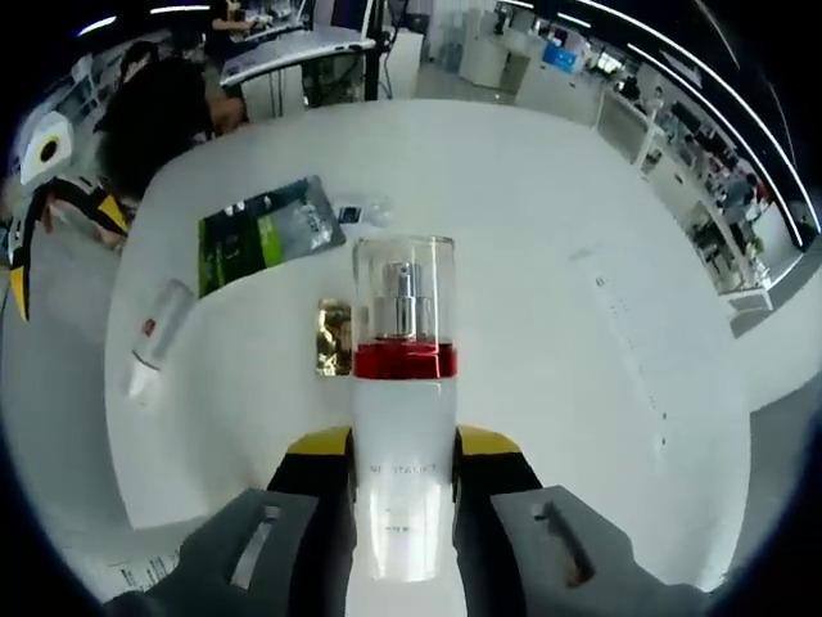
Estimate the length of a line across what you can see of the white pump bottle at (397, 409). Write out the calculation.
Real span ≈ 3.5 cm
Edges: (353, 409), (455, 409)
Span in the image = 455 − 353 = 102 px
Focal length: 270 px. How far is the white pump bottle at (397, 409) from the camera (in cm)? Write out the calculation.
Depth = focal length × real span / span in the image = 270 × 3.5 / 102 = 9.3 cm
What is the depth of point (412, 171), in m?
0.316
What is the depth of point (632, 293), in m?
0.280
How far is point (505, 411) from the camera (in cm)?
20.1
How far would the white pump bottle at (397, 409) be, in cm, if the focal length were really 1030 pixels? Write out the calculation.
Depth = focal length × real span / span in the image = 1030 × 3.5 / 102 = 35.3 cm
